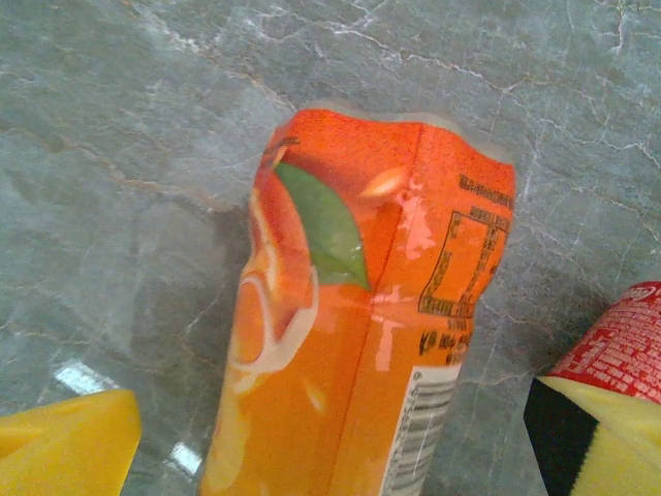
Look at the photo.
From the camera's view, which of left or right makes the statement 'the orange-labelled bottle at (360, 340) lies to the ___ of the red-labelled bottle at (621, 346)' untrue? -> Right
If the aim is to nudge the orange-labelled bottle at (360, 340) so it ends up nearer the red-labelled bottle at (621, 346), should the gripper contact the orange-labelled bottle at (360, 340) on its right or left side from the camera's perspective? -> Left
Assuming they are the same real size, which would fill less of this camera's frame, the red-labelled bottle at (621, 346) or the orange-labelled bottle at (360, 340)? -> The red-labelled bottle
